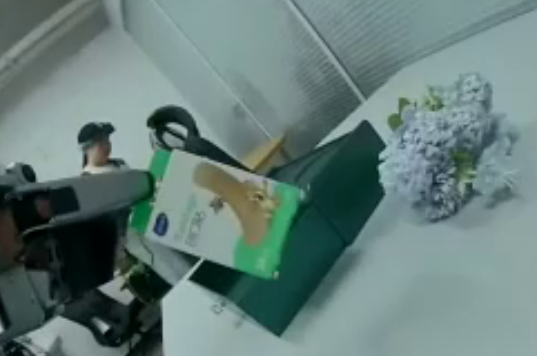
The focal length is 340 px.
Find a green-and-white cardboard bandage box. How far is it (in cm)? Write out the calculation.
Location: (230, 216)
Opposite edges: (200, 255), (229, 168)
Size in the image = √((229 − 200)² + (255 − 168)²) = 92 px
Real size ≈ 7.1 cm
Distance = focal length × real size ÷ size in the image = 340 × 7.1 ÷ 92 = 26.2 cm
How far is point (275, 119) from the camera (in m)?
2.199
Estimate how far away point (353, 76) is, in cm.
133.5
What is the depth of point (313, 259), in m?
0.357
